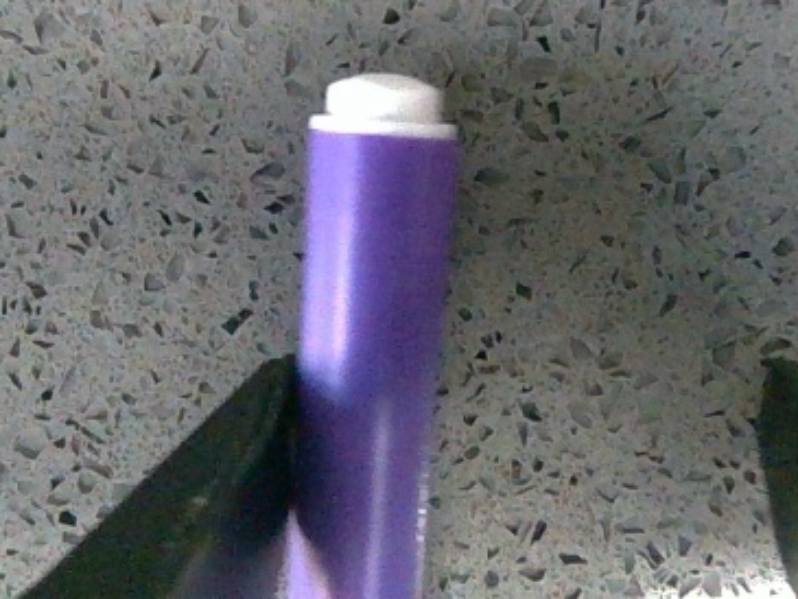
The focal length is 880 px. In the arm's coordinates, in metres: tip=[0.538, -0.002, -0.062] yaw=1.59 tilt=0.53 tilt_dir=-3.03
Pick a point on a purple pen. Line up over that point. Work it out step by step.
Purple pen: pixel (383, 149)
Spot straight below the gripper: (514, 391)
Offset right in the image ≈ -0.014 m
Offset up in the image ≈ 0.027 m
Image right, in the arm's axes = (cos(yaw), sin(yaw)) = (cos(1.59), sin(1.59)) = (-0.019, 1.000)
Image up, in the arm's axes = (-sin(yaw), cos(yaw)) = (-1.000, -0.019)
Move = offset right * image right + offset up * image up = -0.014 * (-0.019, 1.000) + 0.027 * (-1.000, -0.019) = (-0.027, -0.015) m
Goal = tip + move = (0.538, -0.002) + (-0.027, -0.015) = (0.511, -0.017) m
Distance to move = sqrt((-0.027)^2 + (-0.015)^2) = 0.031 m
Already lined up (within 0.02 m)? 0.031 >= 0.02, so no
